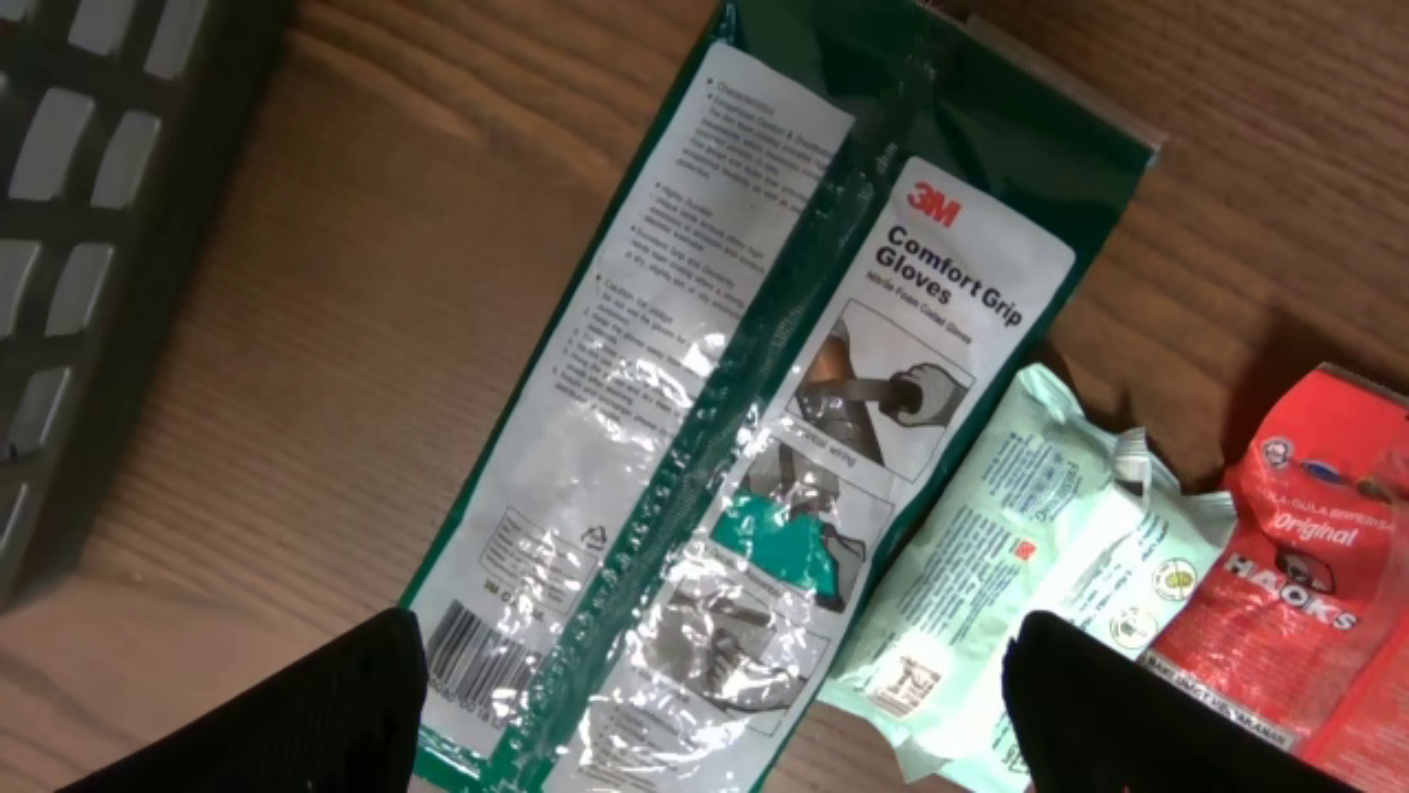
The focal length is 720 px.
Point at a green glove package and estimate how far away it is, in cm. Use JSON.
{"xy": [868, 205], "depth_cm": 21.1}
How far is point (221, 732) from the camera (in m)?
0.061
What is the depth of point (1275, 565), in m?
0.207
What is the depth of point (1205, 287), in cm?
22.6
